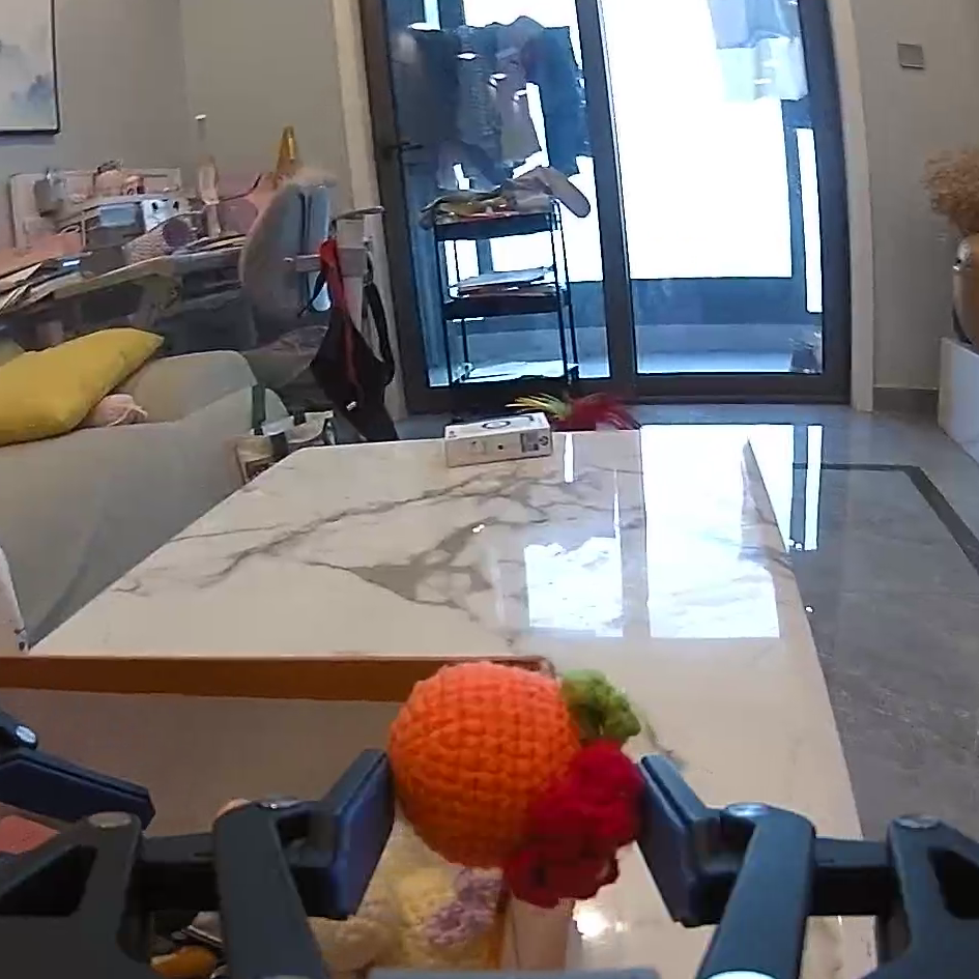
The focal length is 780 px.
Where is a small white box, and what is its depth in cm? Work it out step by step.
Location: (498, 437)
Endpoints: (443, 447), (553, 433)
Size in the image = sqrt((553 - 443)**2 + (447 - 433)**2) = 111 px
Real size ~ 12.0 cm
Depth = focal length * real size / size in the image = 780 * 12.0 / 111 = 84.3 cm
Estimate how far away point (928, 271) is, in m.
2.177
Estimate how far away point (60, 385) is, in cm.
137.5
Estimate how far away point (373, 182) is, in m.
2.513
